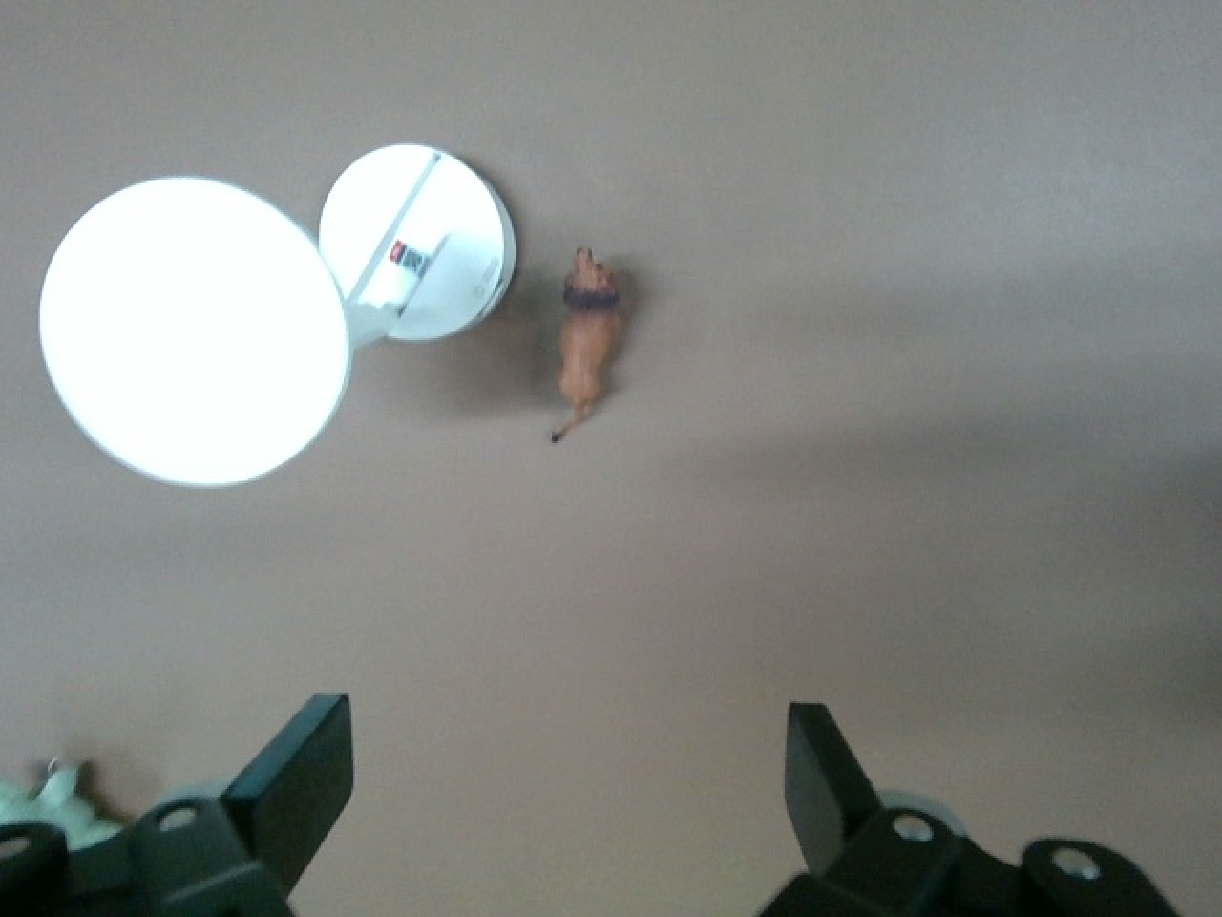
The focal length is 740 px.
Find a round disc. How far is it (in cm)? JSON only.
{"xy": [197, 352], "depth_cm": 28.8}
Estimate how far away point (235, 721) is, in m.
0.58
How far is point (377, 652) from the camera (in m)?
0.56
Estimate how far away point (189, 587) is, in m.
0.56
